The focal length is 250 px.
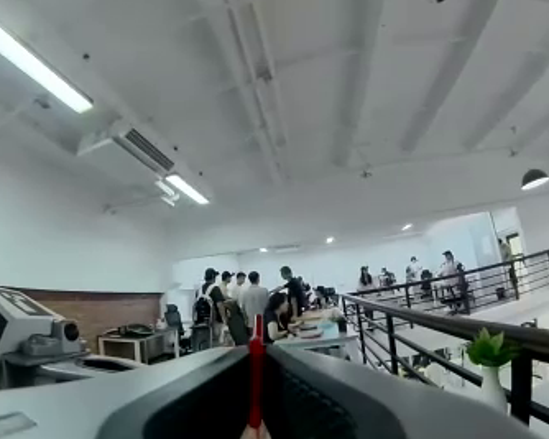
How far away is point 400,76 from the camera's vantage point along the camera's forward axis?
2994 mm

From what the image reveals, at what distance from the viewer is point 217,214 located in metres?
5.407

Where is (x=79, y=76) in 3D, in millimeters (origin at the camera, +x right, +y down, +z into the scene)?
(-1913, -1442, 1870)

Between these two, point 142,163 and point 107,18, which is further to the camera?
point 142,163

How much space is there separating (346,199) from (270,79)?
317.7 cm

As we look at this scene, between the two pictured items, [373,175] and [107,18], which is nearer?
[107,18]

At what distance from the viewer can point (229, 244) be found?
207.74 inches

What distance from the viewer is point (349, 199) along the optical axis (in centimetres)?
508.2

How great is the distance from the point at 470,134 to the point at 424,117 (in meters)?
1.422

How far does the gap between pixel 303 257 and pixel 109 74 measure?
5.547 meters

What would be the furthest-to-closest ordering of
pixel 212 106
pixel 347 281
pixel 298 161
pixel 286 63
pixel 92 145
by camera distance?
pixel 347 281 > pixel 298 161 > pixel 212 106 > pixel 286 63 > pixel 92 145

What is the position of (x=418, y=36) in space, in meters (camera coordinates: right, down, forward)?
(1.728, -2.178, 2.366)

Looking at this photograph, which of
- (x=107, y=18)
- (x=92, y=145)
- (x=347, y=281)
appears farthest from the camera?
(x=347, y=281)

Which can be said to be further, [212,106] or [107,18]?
[212,106]

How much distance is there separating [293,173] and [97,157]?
3.675 metres

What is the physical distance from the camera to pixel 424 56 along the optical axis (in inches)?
105.03

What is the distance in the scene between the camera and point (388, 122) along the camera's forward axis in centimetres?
397.8

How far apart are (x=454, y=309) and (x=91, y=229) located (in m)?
7.257

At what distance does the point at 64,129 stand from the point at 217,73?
199.1cm

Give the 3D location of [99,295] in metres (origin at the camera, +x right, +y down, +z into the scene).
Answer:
(-2.847, 1.227, 3.413)

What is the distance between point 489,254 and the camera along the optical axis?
532.8 centimetres

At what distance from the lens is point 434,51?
2580 millimetres

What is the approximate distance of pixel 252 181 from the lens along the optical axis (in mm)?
5166
